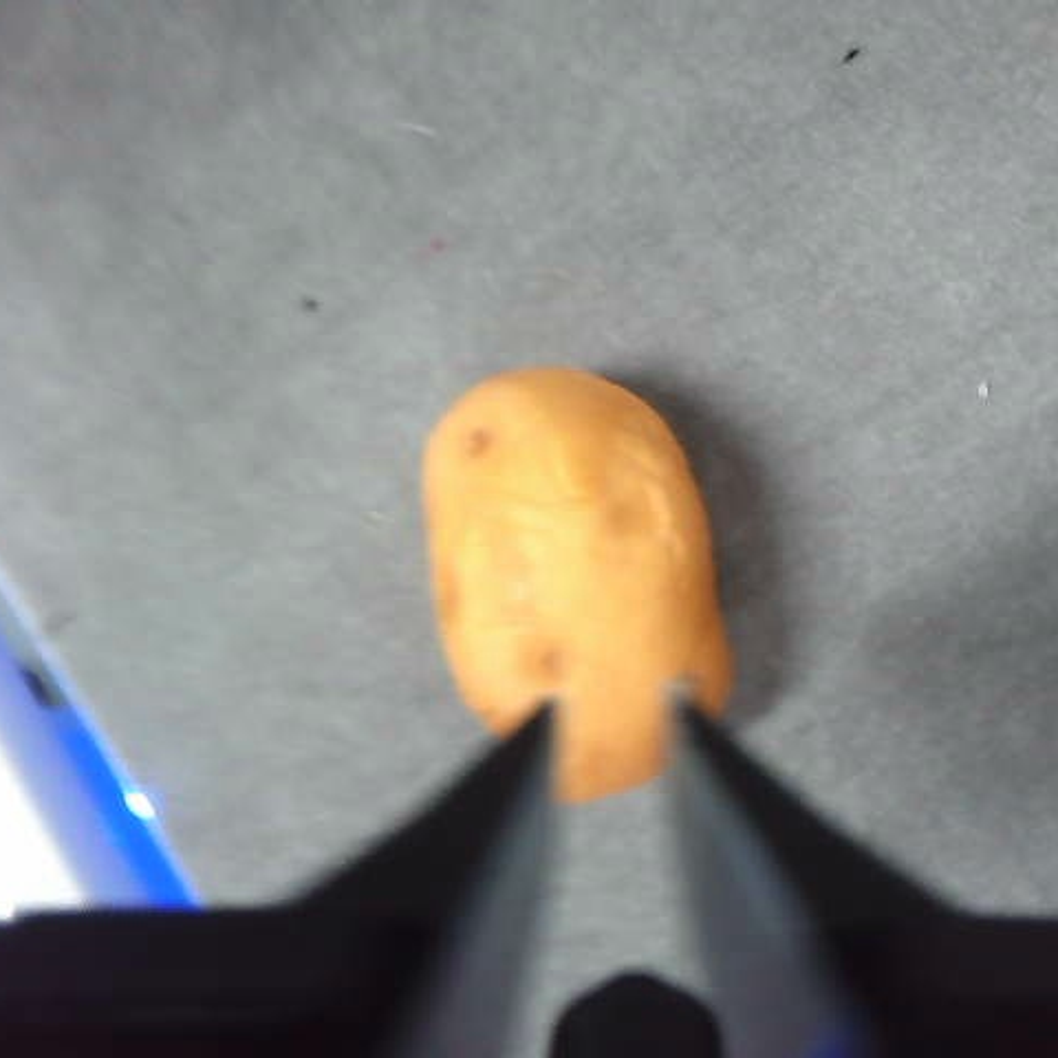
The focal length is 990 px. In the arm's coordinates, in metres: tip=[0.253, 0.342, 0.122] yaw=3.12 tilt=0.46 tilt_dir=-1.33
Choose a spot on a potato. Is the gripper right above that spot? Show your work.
Potato: at (565, 508)
Spot straight below the gripper: (675, 666)
Gap right in the image: about -0.018 m
Gap up in the image: about 0.033 m
Image right, in the arm's axes = (cos(yaw), sin(yaw)) = (cos(3.12), sin(3.12)) = (-1.000, 0.022)
Image up, in the arm's axes = (-sin(yaw), cos(yaw)) = (-0.022, -1.000)
Move = gap right * image right + gap up * image up = -0.018 * (-1.000, 0.022) + 0.033 * (-0.022, -1.000) = (0.017, -0.033) m
New position = tip + move = (0.253, 0.342) + (0.017, -0.033) = (0.270, 0.309) m
Distance to move = sqrt(0.017^2 + (-0.033)^2) = 0.037 m
Lined up (within 0.02 m)? 0.037 >= 0.02, so no
